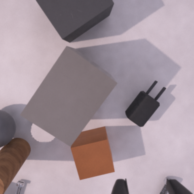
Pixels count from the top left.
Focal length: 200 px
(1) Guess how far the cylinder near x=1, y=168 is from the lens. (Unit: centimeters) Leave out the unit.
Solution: 18.4
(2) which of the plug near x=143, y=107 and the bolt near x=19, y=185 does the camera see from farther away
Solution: bolt
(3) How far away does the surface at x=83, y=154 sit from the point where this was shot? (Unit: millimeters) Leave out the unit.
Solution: 208
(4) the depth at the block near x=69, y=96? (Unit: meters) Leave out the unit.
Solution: 0.162
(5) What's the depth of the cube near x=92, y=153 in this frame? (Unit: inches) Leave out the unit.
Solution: 8.2
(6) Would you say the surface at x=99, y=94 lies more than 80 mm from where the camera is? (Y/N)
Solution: Y
